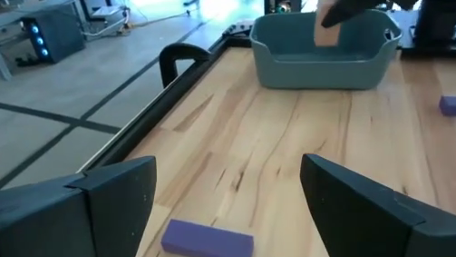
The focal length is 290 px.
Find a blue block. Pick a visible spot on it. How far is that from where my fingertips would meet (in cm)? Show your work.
Where the fingertips would meet: at (227, 168), depth ≈ 11.0 cm
Blue block: at (222, 247), depth ≈ 23.9 cm
Forward = object depth - fingertip depth = 23.9 - 11.0 = 12.9 cm
Right of the fingertips ≈ 0.8 cm
Down from the fingertips ≈ 8.7 cm
Total distance = √(forward² + right² + down²) = √(12.9² + 0.8² + 8.7²) = 15.6 cm
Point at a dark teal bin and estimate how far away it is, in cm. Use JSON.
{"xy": [297, 65], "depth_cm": 42.1}
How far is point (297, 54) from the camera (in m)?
0.53
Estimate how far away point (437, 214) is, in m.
0.06
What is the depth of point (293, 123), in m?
0.38
